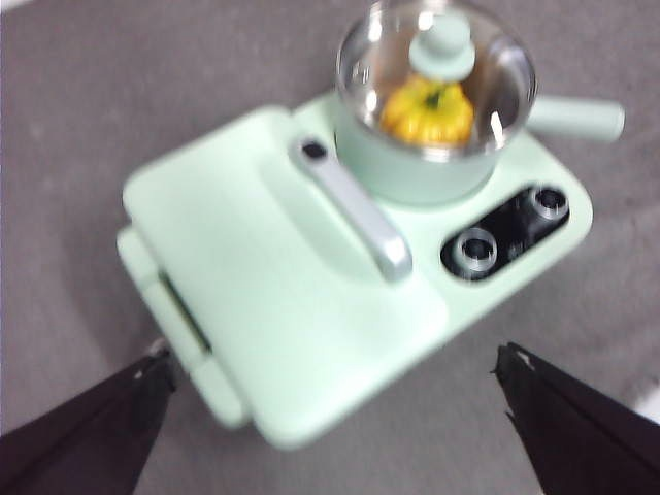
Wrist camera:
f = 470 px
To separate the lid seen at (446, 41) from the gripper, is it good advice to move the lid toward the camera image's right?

yes

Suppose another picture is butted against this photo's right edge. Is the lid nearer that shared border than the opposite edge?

yes

